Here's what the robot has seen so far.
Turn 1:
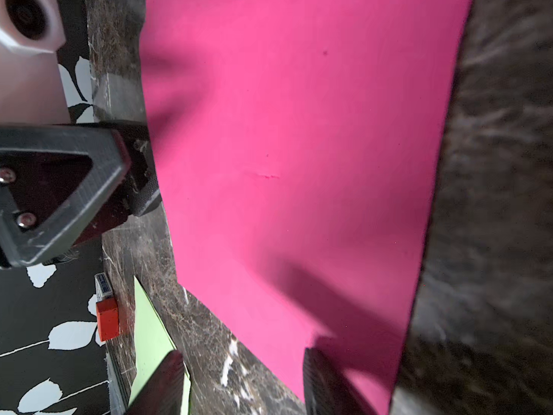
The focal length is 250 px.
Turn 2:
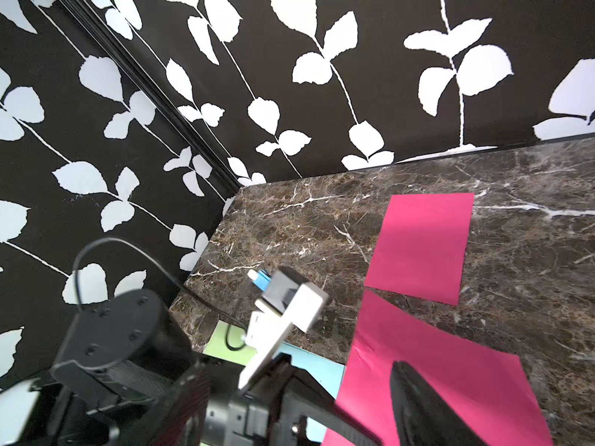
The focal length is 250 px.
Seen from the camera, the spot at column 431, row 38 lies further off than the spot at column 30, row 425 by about 237 mm.
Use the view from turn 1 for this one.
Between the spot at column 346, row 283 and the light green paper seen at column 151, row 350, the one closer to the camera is the spot at column 346, row 283.
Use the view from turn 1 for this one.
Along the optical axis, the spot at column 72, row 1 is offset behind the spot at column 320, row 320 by 268 mm.
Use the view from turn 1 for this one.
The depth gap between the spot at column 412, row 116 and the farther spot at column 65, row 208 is 28 mm.
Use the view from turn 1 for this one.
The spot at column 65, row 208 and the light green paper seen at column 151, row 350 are 217 mm apart.
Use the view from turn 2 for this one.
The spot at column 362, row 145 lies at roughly 638 mm from the camera.
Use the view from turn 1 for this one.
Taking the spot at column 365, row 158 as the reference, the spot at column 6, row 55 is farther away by 36 mm.
